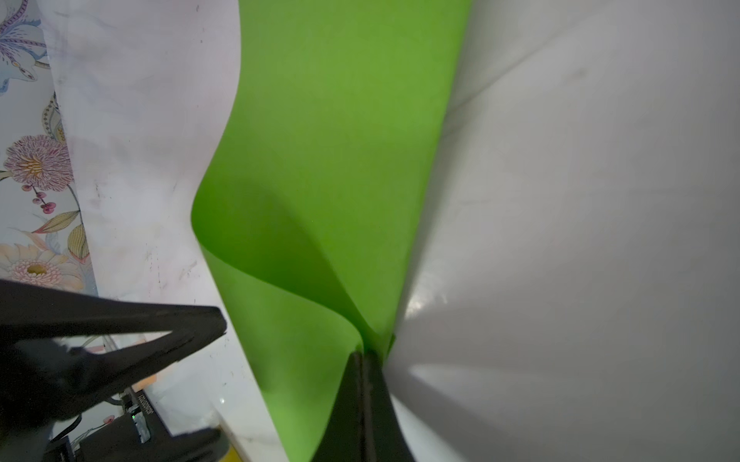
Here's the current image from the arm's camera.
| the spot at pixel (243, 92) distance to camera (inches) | 3.9 |
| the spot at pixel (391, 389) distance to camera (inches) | 3.7 |
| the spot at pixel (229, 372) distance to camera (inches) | 6.9 |
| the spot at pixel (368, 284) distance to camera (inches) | 3.3 |
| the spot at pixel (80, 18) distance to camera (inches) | 10.2 |
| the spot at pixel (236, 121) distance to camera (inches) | 4.1 |
